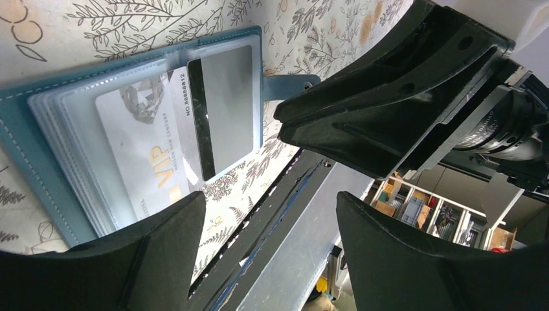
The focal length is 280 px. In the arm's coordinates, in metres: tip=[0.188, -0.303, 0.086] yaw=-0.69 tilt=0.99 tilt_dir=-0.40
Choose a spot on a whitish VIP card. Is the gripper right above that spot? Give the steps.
Whitish VIP card: at (136, 107)
Going straight down, the gripper lands at: (191, 154)
Error right in the picture ≈ -0.026 m
Error up in the picture ≈ 0.044 m
Picture right, in the arm's axes = (cos(yaw), sin(yaw)) = (cos(-0.69), sin(-0.69)) = (0.771, -0.637)
Picture up, in the arm's axes = (-sin(yaw), cos(yaw)) = (0.637, 0.771)
Move = error right × picture right + error up × picture up = -0.026 × (0.771, -0.637) + 0.044 × (0.637, 0.771) = (0.008, 0.050) m
Target = tip + move = (0.188, -0.303) + (0.008, 0.050) = (0.196, -0.253) m
Length of the move = √(0.008² + 0.050²) = 0.051 m
Lined up (within 0.02 m)? 0.051 ≥ 0.02, so no
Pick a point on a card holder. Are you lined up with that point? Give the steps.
Card holder: at (63, 98)
Going straight down, the gripper lands at: (191, 154)
Error right in the picture ≈ -0.053 m
Error up in the picture ≈ 0.058 m
Picture right, in the arm's axes = (cos(yaw), sin(yaw)) = (cos(-0.69), sin(-0.69)) = (0.771, -0.637)
Picture up, in the arm's axes = (-sin(yaw), cos(yaw)) = (0.637, 0.771)
Move = error right × picture right + error up × picture up = -0.053 × (0.771, -0.637) + 0.058 × (0.637, 0.771) = (-0.004, 0.078) m
Target = tip + move = (0.188, -0.303) + (-0.004, 0.078) = (0.184, -0.225) m
Length of the move = √((-0.004)² + 0.078²) = 0.078 m
Lined up (within 0.02 m)? 0.078 ≥ 0.02, so no
